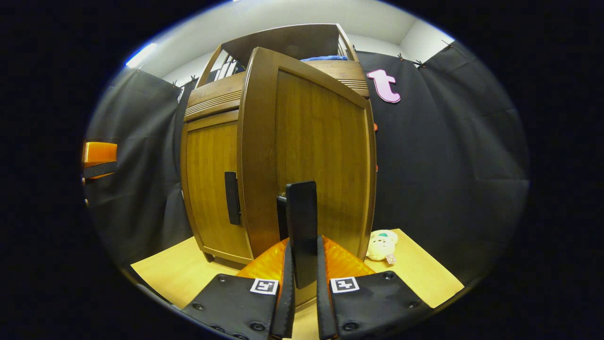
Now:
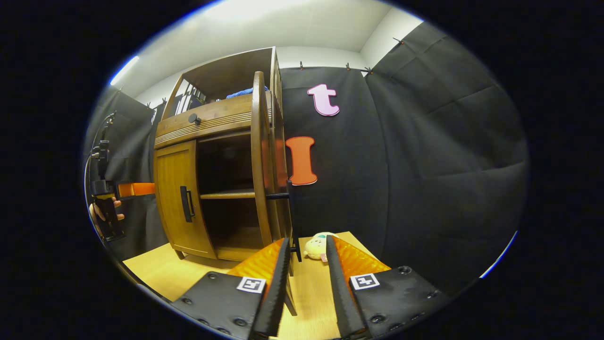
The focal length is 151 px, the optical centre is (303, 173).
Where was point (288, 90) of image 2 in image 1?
hidden
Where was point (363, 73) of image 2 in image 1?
[416, 66]
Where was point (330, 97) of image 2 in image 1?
[390, 84]
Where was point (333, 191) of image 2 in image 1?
[393, 185]
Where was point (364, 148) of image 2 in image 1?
[424, 141]
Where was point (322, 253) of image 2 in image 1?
[389, 254]
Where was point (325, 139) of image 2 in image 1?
[387, 126]
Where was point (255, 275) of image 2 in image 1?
on the gripper
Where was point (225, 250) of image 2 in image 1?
hidden
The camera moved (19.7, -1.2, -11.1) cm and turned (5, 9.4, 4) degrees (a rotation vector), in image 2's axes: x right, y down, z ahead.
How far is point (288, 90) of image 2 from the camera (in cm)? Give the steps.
In image 1: hidden, so can't triangulate
Depth by eye ≈ 90.8 cm
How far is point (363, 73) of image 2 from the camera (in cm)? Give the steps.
In image 1: (416, 66)
Lens distortion: too large to triangulate
Depth by eye ≈ 94.4 cm
